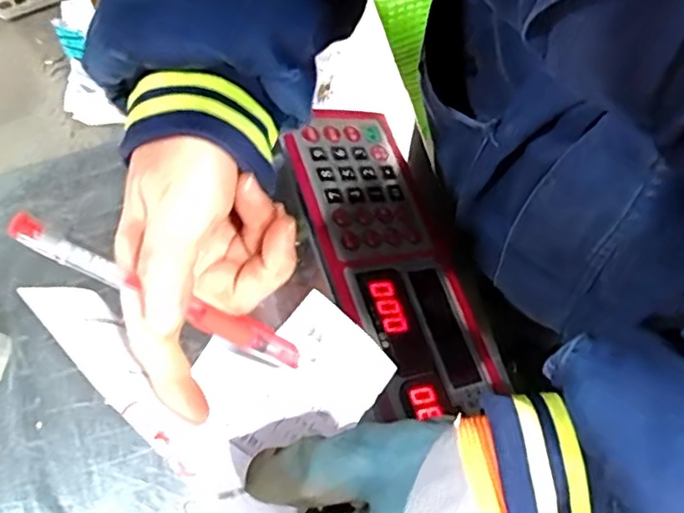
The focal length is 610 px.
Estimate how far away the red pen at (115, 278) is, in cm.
26.6
